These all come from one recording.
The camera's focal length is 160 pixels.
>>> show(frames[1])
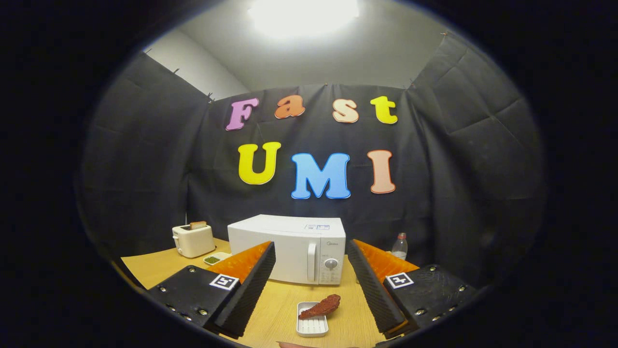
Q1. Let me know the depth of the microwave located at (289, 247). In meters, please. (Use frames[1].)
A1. roughly 0.431 metres

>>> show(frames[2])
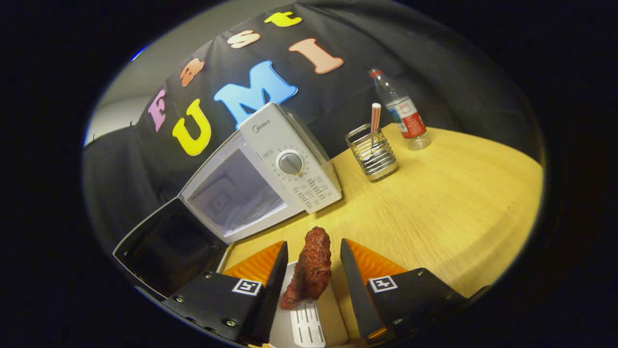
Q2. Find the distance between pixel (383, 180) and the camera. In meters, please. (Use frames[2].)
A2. roughly 0.288 metres

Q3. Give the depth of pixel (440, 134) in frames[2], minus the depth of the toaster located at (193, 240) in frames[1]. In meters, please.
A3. -0.230 metres

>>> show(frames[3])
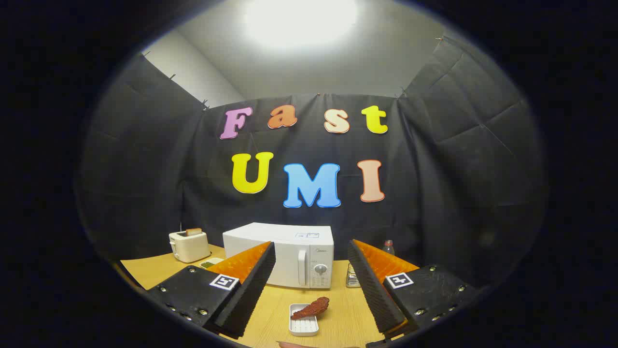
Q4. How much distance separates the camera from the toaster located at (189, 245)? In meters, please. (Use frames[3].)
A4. roughly 0.508 metres

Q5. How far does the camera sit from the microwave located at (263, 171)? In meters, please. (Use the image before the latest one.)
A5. roughly 0.264 metres

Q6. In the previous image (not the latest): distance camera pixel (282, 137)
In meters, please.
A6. roughly 0.239 metres

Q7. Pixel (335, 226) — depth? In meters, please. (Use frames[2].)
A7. roughly 0.254 metres

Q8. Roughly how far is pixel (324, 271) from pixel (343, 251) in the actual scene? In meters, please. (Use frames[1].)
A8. roughly 0.103 metres

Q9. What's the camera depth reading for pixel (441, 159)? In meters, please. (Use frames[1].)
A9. roughly 0.678 metres

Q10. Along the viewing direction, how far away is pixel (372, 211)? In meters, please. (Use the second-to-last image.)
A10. roughly 0.235 metres

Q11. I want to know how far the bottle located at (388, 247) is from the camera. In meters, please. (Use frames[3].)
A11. roughly 0.478 metres

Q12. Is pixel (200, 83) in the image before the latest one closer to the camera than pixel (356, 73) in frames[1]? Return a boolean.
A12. true

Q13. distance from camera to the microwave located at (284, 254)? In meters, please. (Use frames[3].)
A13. roughly 0.448 metres

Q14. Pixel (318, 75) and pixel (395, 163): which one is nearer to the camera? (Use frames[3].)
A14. pixel (395, 163)

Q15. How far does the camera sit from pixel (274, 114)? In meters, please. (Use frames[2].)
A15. roughly 0.223 metres

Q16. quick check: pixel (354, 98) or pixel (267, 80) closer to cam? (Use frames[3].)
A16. pixel (354, 98)

